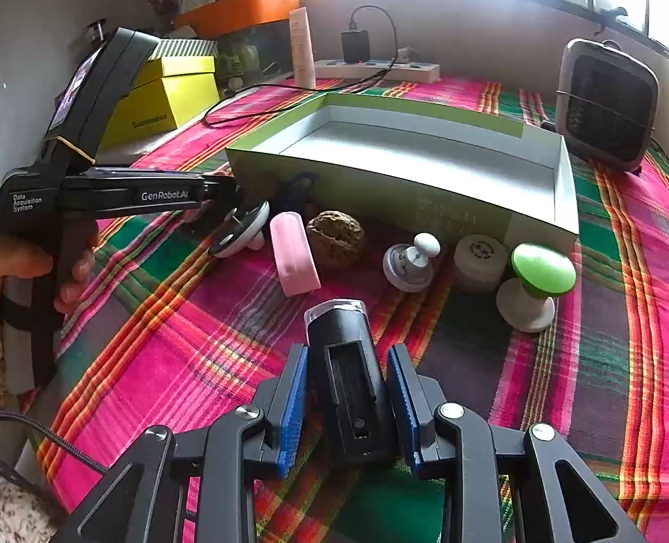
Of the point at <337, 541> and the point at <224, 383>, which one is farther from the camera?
The point at <224, 383>.

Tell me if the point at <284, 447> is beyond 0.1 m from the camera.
No.

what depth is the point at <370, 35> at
0.53 m.

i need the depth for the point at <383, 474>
0.10 m.

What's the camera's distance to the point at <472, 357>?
0.12 m.

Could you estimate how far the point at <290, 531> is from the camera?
0.08 m.

